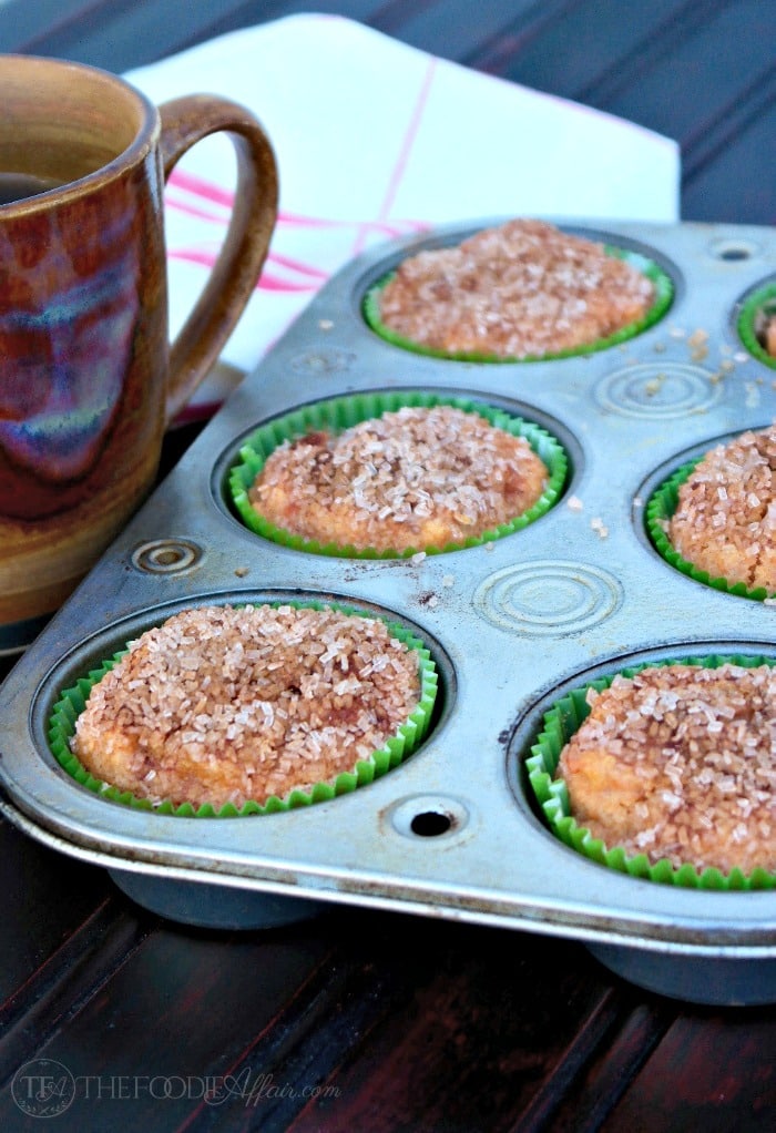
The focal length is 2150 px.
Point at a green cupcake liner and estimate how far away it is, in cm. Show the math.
Location: (273, 805)
Endpoints: (55, 757), (429, 723)
Size in pixels = sqrt((429 - 55)^2 + (757 - 723)^2) = 376 px
True size ≈ 6.9 cm
Distance from the camera = focal length * true size / size in pixels = 2150 * 6.9 / 376 = 39.5 cm
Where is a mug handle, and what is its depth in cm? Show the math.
Location: (238, 233)
Endpoints: (167, 422), (228, 101)
Size in pixels = sqrt((228 - 167)^2 + (422 - 101)^2) = 327 px
True size ≈ 7.5 cm
Distance from the camera = focal length * true size / size in pixels = 2150 * 7.5 / 327 = 49.3 cm
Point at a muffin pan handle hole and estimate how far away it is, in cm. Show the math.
Location: (428, 817)
Endpoints: (390, 818), (468, 816)
Size in pixels = sqrt((468 - 390)^2 + (818 - 816)^2) = 78 px
True size ≈ 1.4 cm
Distance from the camera = focal length * true size / size in pixels = 2150 * 1.4 / 78 = 38.6 cm
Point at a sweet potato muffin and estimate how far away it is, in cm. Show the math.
Location: (245, 704)
Endpoints: (71, 741), (415, 670)
Size in pixels = sqrt((415 - 71)^2 + (741 - 670)^2) = 351 px
True size ≈ 6.5 cm
Distance from the camera = focal length * true size / size in pixels = 2150 * 6.5 / 351 = 39.8 cm
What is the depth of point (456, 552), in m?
0.443
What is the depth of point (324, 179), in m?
0.622
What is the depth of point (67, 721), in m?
0.410
